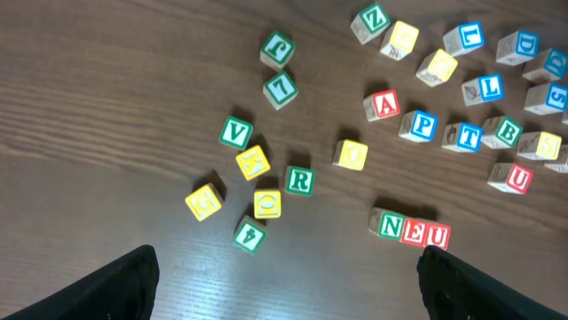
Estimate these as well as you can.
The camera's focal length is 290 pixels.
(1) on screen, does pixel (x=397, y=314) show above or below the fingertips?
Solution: Below.
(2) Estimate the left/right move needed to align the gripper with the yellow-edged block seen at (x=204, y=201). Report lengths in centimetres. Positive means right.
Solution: -9.0
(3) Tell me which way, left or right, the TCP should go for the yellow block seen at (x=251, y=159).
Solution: left
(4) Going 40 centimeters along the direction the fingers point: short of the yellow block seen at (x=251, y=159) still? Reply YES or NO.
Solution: NO.
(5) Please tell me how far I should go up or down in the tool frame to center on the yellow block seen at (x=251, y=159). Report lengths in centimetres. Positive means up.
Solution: -6.9
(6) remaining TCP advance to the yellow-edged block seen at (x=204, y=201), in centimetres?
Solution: 19.5
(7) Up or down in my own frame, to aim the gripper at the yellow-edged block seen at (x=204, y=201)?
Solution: down
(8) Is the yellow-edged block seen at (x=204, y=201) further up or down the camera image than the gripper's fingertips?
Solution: Up.
